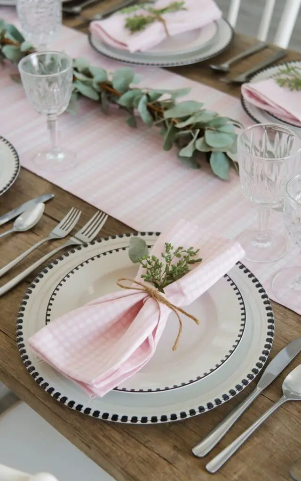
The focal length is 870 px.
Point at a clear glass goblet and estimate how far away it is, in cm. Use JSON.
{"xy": [49, 99], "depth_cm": 120.9}
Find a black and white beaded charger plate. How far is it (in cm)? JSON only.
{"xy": [150, 400], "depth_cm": 86.7}
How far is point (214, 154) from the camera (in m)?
1.209
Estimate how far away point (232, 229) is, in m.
1.129
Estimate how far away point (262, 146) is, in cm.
112.2
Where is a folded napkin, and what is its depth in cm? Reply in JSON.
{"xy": [129, 317], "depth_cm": 92.6}
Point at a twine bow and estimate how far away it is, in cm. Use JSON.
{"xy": [158, 300], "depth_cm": 91.5}
